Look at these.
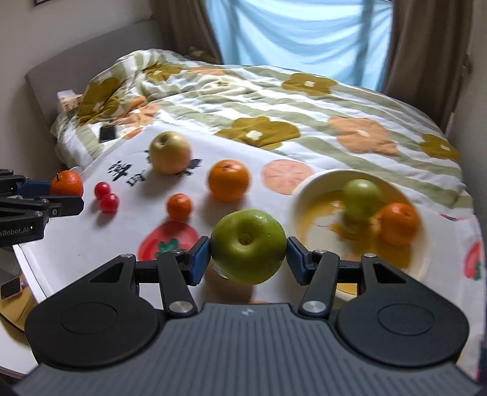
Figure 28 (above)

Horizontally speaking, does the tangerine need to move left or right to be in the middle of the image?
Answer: left
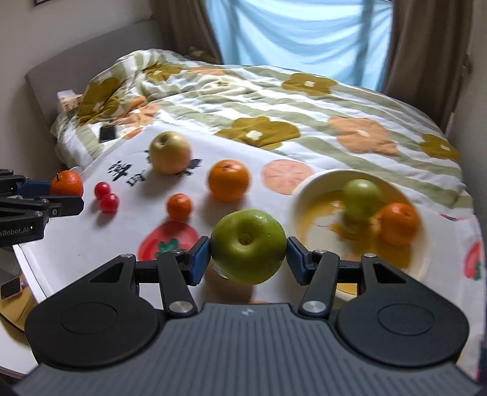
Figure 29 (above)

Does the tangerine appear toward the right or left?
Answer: right
